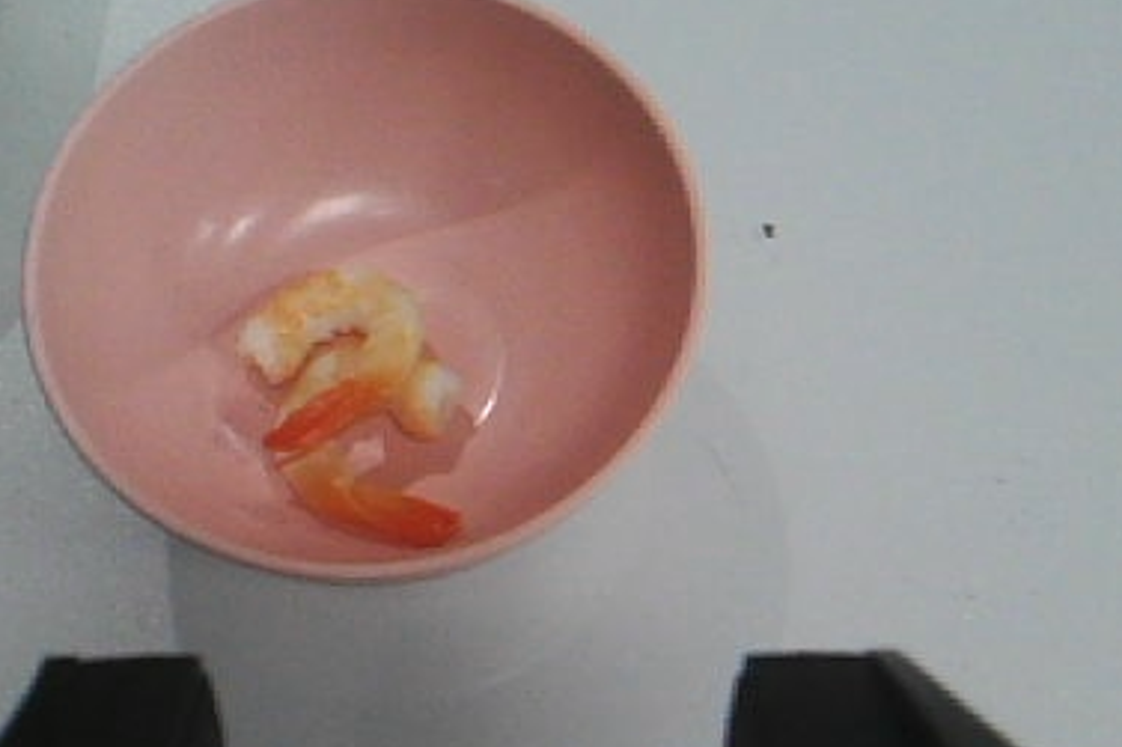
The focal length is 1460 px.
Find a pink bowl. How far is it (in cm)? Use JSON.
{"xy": [412, 123], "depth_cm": 33.5}
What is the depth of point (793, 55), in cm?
37.4
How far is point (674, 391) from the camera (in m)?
0.270
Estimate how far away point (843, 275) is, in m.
0.349
